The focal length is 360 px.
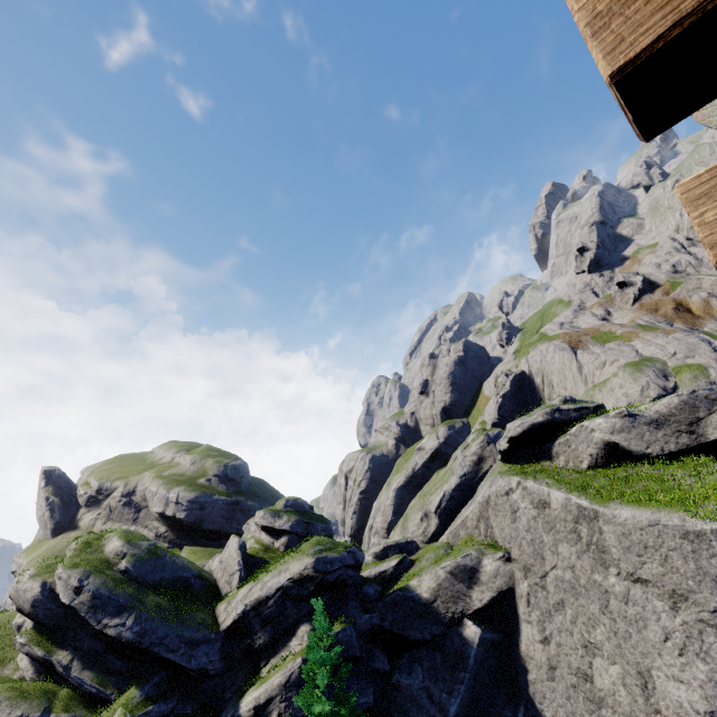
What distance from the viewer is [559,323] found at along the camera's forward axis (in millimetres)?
66500

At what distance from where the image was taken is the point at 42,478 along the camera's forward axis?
60094mm

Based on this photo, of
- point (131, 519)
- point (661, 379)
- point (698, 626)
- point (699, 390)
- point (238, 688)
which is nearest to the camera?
point (698, 626)

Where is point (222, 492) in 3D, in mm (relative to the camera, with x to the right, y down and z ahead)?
(-21179, 20831, 55781)

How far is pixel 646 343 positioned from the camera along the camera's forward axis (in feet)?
157

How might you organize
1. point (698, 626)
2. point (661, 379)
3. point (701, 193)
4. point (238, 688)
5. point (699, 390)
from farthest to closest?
point (661, 379) → point (699, 390) → point (238, 688) → point (698, 626) → point (701, 193)

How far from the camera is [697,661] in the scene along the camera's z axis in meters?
17.3

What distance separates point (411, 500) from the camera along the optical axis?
62719mm

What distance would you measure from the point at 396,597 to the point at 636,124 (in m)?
35.6

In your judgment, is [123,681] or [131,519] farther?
[131,519]

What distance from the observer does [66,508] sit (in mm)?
58500

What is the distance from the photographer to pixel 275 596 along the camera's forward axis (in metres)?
27.3

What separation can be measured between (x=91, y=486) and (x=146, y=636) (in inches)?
1717

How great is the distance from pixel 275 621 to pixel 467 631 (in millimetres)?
15161

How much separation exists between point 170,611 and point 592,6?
3711 centimetres

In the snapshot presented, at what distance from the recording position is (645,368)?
41.0m

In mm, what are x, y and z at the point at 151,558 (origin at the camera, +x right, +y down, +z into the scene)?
(-17738, 17161, 30766)

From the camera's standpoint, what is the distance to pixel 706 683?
1697 centimetres

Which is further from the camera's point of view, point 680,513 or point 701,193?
point 680,513

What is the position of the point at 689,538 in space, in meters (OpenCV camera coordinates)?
(16.62, 9.03, 18.00)

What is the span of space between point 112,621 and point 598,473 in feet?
125

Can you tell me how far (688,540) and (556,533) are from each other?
28.8 feet

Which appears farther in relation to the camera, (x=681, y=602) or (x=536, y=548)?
(x=536, y=548)
